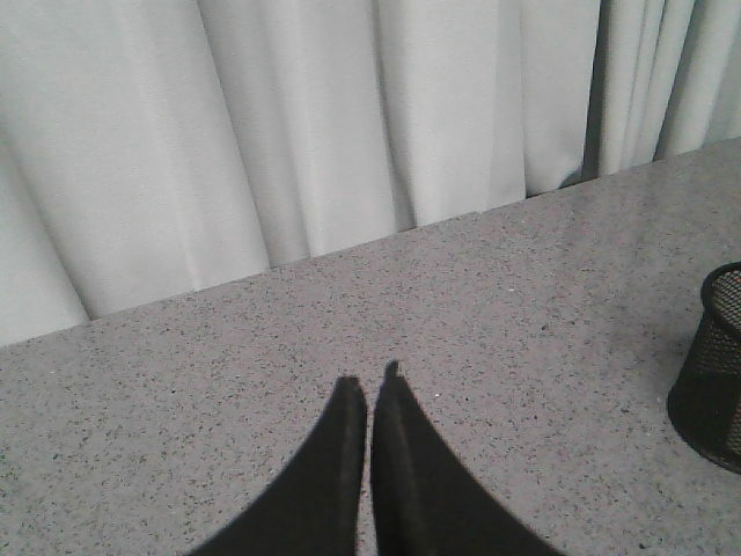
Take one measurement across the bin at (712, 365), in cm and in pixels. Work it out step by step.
Actual size ≈ 10.7 cm
Edge pixels: (703, 279), (703, 456)
Apparent size = 456 − 279 = 177 px
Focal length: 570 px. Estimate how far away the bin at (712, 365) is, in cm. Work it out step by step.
Depth = focal length × actual size / apparent size = 570 × 10.7 / 177 = 34.5 cm
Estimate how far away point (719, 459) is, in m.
0.340
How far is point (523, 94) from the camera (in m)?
0.586
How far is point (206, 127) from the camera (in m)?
0.429
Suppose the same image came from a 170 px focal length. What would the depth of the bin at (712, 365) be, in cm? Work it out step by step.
Depth = focal length × actual size / apparent size = 170 × 10.7 / 177 = 10.3 cm
